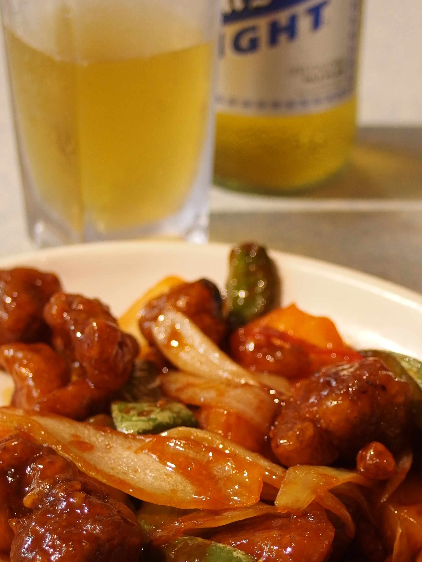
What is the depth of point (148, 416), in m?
0.345
